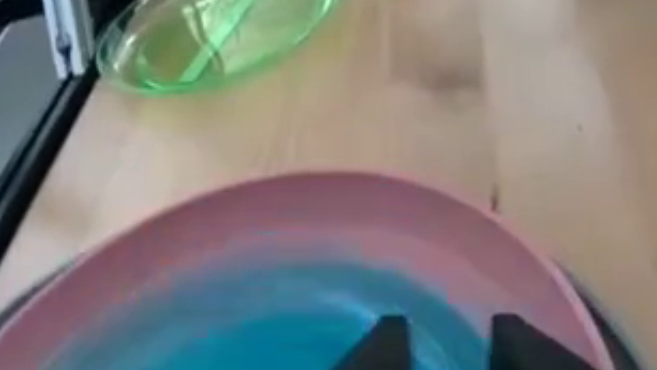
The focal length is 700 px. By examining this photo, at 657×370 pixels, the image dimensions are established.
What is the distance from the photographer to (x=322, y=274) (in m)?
0.22

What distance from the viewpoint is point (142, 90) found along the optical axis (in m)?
0.40

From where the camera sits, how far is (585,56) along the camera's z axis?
29.9 cm

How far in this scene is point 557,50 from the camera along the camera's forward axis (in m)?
0.31

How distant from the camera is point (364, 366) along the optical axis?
0.09 m

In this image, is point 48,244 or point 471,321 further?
point 48,244

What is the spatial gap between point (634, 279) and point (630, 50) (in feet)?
0.40

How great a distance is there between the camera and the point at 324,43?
37.8cm

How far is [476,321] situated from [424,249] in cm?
2.7

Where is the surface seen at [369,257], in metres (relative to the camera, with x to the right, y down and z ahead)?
(0.013, 0.022, 0.213)

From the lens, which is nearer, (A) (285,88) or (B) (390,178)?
(B) (390,178)

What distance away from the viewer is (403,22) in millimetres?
368

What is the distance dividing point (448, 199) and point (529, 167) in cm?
7.9

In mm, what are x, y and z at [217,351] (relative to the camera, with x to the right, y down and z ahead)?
(-35, 52, 219)

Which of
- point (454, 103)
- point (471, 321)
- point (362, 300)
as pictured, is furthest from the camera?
point (454, 103)

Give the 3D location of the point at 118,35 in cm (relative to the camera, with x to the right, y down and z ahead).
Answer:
(-13.1, -9.4, 46.1)

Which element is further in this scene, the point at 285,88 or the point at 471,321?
the point at 285,88

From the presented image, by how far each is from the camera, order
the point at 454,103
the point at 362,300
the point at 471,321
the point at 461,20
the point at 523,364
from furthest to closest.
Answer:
1. the point at 461,20
2. the point at 454,103
3. the point at 362,300
4. the point at 471,321
5. the point at 523,364

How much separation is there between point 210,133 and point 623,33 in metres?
0.20

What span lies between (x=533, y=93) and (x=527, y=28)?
51 millimetres

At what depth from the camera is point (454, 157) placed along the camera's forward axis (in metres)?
0.28

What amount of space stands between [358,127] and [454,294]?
0.14 m

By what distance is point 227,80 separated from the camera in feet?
1.25
